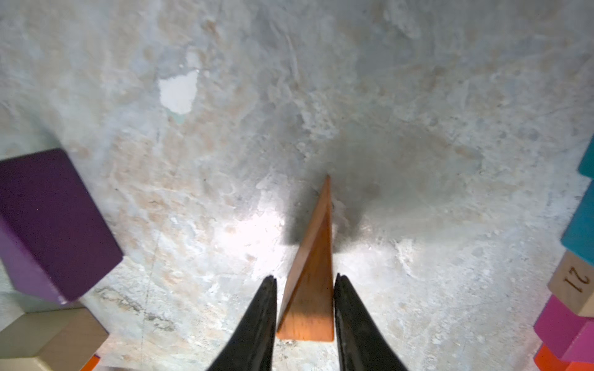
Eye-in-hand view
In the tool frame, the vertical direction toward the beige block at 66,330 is down.
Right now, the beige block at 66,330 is 6.0 in from the gripper tips.
